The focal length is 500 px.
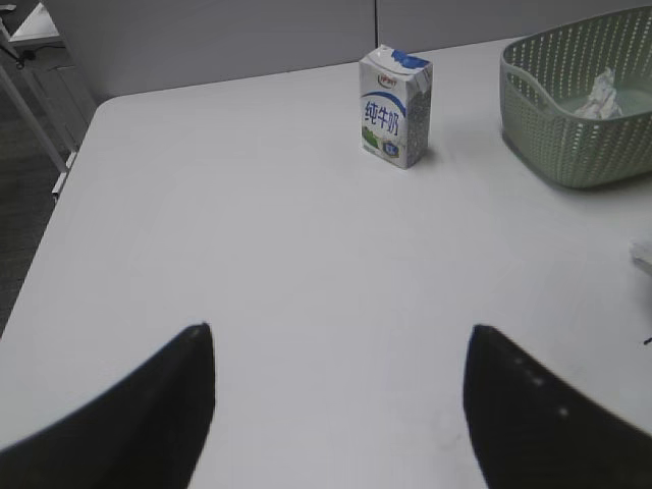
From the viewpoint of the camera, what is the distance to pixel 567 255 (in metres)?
0.421

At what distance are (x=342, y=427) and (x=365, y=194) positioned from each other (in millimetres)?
230

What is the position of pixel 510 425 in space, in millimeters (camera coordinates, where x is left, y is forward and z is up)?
(-34, 93, -36)

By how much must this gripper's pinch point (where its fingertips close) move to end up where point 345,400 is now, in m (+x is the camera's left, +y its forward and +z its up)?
(-0.011, 0.228, -0.084)

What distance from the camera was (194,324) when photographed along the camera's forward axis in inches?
15.79

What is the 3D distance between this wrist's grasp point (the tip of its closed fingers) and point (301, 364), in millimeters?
259

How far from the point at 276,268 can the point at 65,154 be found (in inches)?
70.68

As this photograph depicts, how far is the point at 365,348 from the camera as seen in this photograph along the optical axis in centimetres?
37.4

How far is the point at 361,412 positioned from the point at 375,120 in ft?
0.905

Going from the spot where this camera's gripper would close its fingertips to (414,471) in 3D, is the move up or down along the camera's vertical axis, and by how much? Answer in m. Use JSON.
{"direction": "down", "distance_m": 0.115}

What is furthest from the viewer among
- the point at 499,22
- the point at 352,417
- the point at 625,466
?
the point at 499,22

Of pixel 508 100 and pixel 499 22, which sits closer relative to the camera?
pixel 508 100

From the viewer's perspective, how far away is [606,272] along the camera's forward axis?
1.331ft

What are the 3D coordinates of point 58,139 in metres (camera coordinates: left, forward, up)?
(1.038, 1.962, 0.345)

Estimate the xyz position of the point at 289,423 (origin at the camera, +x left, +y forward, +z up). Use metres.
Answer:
(0.025, 0.340, -0.132)

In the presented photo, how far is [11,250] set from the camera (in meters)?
1.500

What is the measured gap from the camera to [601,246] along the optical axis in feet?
1.394

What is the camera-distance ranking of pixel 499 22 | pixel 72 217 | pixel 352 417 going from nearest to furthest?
1. pixel 352 417
2. pixel 72 217
3. pixel 499 22

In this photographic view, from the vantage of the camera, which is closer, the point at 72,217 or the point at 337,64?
the point at 72,217

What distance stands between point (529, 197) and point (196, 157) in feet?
1.140

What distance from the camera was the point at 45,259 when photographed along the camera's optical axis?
463 mm

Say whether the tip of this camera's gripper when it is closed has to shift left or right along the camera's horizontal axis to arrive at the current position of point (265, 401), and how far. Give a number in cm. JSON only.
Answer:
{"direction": "left", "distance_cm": 4.5}

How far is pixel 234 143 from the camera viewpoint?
22.33 inches

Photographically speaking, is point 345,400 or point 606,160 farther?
point 606,160

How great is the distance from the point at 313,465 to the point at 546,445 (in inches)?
10.68

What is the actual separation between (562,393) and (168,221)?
445 mm

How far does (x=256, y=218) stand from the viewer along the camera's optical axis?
0.480m
